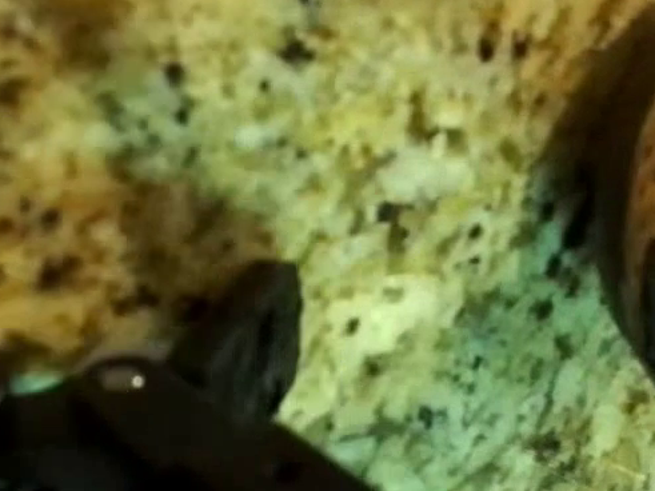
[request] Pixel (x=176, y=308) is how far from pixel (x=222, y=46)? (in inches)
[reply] About 1.6in.
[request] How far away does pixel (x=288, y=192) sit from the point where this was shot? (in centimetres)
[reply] The depth is 15.2cm.
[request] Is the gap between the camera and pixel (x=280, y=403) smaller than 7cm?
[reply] Nope.
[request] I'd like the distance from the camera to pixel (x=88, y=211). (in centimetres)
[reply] 13.1cm or so.
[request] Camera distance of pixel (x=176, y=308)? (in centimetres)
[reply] About 14.6cm from the camera.
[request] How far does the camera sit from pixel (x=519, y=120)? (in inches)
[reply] It's about 7.1in away.
